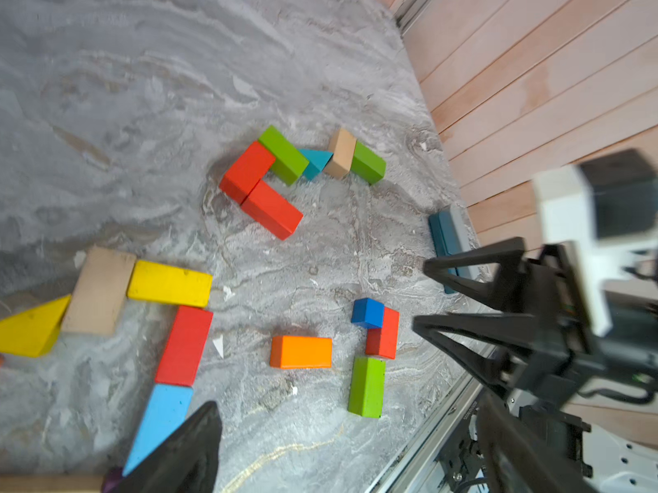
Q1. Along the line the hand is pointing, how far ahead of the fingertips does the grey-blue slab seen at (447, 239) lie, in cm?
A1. 38.9 cm

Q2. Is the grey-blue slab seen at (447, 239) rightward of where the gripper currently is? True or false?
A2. true

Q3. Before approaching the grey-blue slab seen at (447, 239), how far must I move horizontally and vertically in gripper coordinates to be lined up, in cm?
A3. right by 17.7 cm; down by 11.6 cm

